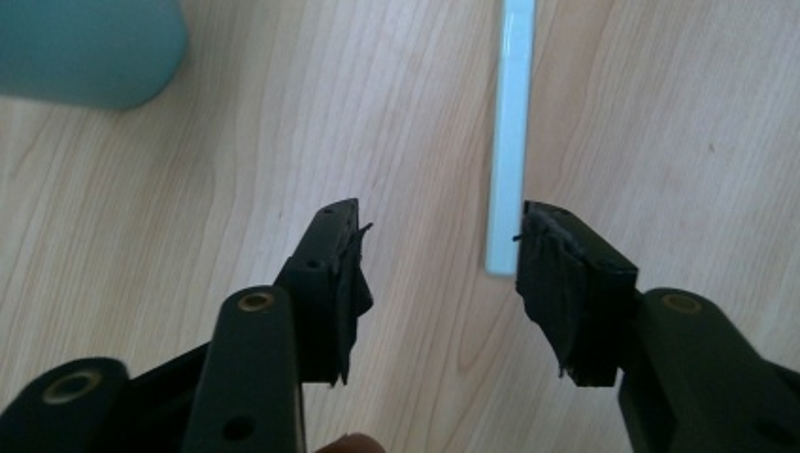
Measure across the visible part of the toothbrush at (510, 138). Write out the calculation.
Actual size ≈ 1.3 cm
Edges: (492, 137), (524, 139)
Apparent size = √((524 - 492)² + (139 - 137)²) = 32 px
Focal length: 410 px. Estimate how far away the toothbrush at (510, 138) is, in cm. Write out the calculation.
Distance = focal length · actual size / apparent size = 410 · 1.3 / 32 = 16.7 cm
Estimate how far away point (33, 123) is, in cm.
19.0
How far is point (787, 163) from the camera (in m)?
0.15
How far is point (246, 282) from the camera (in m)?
0.18
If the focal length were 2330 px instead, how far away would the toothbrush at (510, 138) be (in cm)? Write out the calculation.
Distance = focal length · actual size / apparent size = 2330 · 1.3 / 32 = 94.7 cm
